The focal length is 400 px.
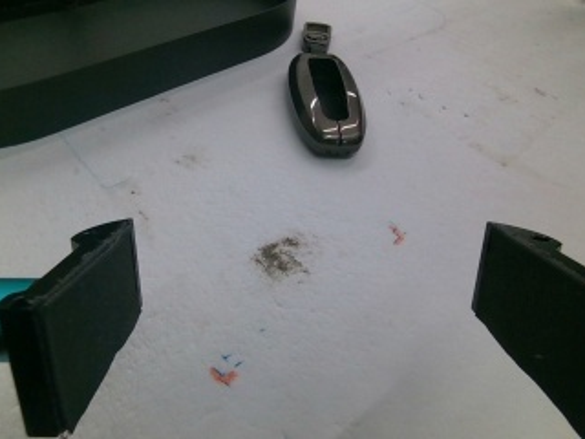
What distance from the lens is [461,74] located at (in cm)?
29.8

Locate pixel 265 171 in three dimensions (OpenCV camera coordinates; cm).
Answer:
(-1.4, -2.5, 20.4)

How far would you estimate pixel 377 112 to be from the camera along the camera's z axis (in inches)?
9.90

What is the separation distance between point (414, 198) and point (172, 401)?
14.5cm

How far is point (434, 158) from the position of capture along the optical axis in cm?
22.8

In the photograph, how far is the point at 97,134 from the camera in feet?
0.678

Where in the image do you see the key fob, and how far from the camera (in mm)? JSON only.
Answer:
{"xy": [326, 99], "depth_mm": 226}

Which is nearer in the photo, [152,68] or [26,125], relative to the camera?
[26,125]

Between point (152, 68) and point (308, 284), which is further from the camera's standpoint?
point (152, 68)

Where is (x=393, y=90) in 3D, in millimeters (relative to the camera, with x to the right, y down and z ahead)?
(68, -87, 271)

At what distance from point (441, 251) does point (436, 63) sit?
18.2cm

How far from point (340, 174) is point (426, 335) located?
0.297 feet

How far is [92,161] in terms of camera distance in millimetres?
193

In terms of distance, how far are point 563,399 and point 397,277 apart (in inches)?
3.89

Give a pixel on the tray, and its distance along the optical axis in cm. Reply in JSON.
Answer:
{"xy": [61, 83], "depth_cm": 19.0}

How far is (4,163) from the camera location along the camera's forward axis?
0.607 feet

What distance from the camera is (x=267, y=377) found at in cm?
13.8

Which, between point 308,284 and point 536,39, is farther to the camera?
point 536,39

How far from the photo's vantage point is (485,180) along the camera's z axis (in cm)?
22.1
